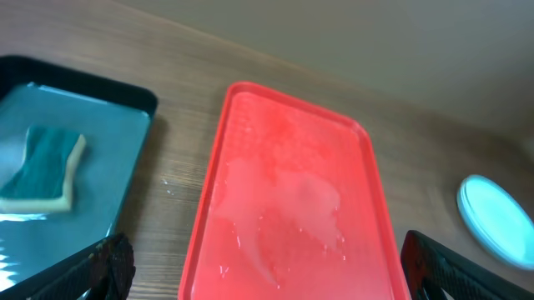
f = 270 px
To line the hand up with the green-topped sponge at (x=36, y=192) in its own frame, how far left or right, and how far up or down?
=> left: 8.7 inches / down: 3.1 inches
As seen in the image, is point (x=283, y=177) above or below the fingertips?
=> above
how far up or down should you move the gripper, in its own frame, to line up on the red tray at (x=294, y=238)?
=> down: 7.7 inches
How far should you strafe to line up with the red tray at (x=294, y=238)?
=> right: 1.4 inches
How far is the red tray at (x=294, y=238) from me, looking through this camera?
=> 14.3 inches
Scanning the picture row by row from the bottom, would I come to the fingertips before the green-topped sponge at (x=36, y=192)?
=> yes
